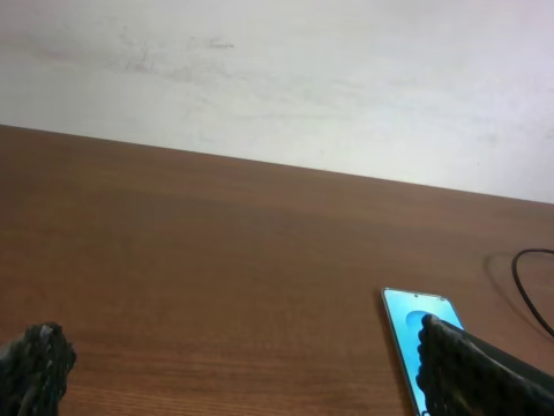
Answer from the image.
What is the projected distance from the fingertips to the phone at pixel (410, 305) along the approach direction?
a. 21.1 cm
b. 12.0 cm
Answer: a
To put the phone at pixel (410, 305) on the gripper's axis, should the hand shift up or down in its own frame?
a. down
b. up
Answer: a
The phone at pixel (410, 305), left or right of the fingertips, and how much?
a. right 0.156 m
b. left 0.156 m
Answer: a
